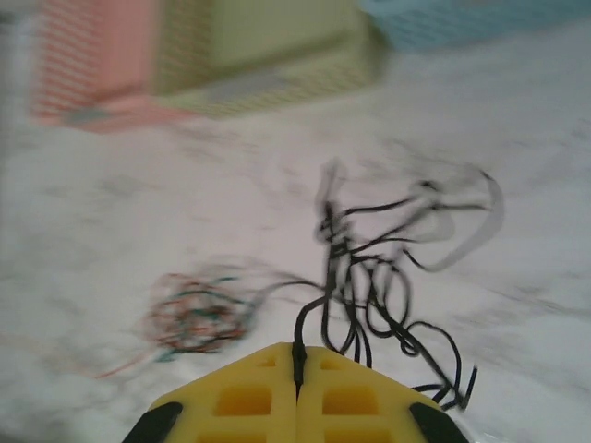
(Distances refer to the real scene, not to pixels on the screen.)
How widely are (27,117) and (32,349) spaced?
38.3cm

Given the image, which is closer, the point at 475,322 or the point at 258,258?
the point at 475,322

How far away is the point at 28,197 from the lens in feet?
1.947

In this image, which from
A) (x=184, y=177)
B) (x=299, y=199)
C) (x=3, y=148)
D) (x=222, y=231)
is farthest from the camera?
(x=3, y=148)

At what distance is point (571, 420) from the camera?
24.8 centimetres

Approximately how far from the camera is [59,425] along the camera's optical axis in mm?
507

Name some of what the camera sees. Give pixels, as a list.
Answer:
- black strand [331, 262]

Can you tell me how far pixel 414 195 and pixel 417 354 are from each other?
13.2cm

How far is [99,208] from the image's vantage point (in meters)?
0.505

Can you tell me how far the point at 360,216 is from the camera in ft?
1.080

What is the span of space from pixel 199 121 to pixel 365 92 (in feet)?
0.661

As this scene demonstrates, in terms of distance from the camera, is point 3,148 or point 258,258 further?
point 3,148

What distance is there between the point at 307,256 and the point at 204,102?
0.573 feet

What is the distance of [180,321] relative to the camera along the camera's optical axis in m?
0.417

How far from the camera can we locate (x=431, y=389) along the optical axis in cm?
29.0

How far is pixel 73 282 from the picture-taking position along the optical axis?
519 millimetres

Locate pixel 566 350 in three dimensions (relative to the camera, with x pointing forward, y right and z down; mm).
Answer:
(252, 189, 88)

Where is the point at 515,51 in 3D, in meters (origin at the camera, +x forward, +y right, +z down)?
(0.281, 0.172, -0.135)
